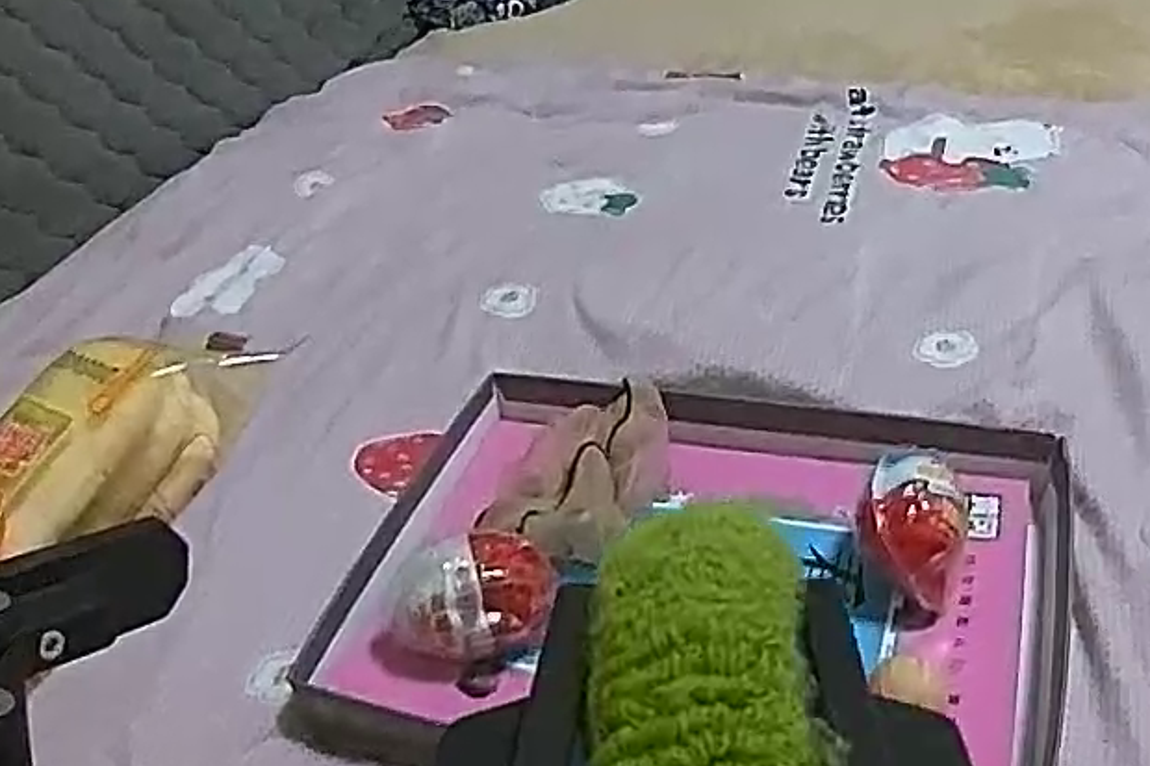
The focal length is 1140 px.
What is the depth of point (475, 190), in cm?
85.9
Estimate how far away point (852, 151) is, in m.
0.904
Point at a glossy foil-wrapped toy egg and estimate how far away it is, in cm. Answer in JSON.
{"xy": [473, 596], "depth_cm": 45.5}
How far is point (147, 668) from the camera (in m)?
0.461
